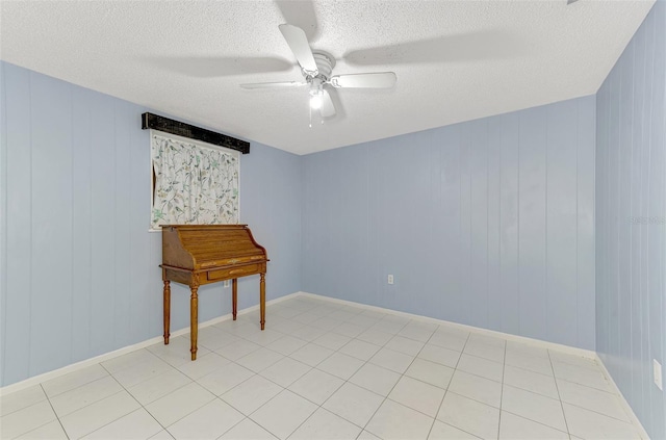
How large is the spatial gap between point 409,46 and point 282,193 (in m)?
2.69

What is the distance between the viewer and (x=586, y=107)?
7.57 feet

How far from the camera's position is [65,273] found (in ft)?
6.76

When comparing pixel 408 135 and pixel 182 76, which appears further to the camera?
pixel 408 135

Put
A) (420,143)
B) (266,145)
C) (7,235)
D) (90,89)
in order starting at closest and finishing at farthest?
(7,235), (90,89), (420,143), (266,145)

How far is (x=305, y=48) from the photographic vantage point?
1370mm

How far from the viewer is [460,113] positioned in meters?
2.67

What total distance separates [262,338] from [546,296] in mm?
2665

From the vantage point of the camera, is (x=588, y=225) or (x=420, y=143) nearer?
(x=588, y=225)

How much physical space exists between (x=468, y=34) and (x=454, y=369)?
229 centimetres

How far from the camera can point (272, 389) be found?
1894 millimetres

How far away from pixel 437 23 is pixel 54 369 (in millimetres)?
3396

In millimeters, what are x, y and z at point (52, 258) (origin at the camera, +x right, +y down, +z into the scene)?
(-2042, 280, 2006)

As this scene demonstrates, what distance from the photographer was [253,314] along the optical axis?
3.40 meters

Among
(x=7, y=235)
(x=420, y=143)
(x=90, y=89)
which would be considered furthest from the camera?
(x=420, y=143)

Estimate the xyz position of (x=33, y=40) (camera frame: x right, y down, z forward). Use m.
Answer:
(-1.73, -1.04, 1.60)

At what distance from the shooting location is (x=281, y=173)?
3961 millimetres

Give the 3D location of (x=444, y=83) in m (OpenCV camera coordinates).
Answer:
(0.85, -1.04, 2.09)

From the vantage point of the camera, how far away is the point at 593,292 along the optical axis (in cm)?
230

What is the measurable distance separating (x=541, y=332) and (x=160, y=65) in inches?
147

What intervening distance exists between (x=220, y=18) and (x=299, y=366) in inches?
92.9

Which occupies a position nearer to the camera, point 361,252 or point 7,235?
point 7,235

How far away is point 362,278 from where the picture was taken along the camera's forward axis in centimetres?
363
